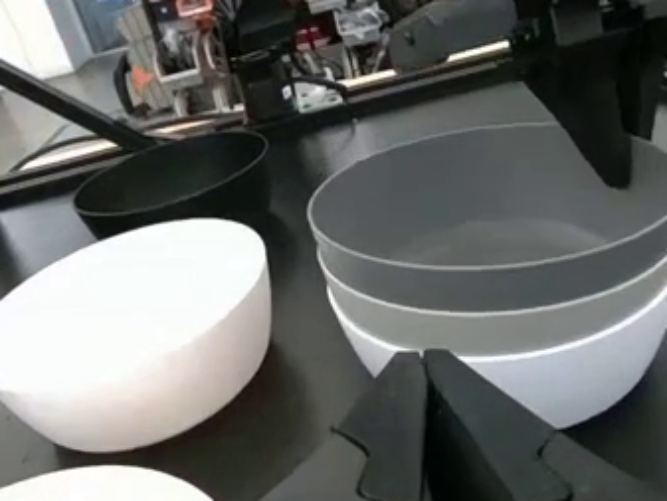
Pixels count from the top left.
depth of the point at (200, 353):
11.5 inches
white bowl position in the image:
(515, 353)
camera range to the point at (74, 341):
14.7 inches
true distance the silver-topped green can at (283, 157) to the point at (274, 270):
Not in frame
